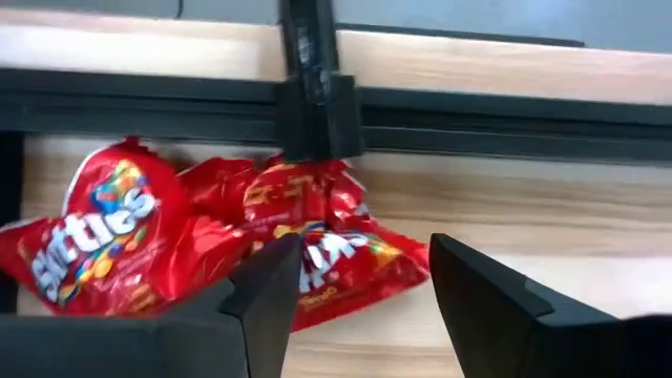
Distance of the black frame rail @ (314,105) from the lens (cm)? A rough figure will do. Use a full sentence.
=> Seen from the camera, the black frame rail @ (314,105) lies at a depth of 10 cm.
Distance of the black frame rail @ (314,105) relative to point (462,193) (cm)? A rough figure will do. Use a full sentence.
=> The 3D distance between point (462,193) and the black frame rail @ (314,105) comes to 6 cm.
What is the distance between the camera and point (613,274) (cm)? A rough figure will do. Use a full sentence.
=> The picture puts point (613,274) at a depth of 13 cm.
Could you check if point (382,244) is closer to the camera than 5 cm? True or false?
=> False
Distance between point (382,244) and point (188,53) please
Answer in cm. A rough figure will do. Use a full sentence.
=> The distance separating point (382,244) and point (188,53) is roughly 9 cm.
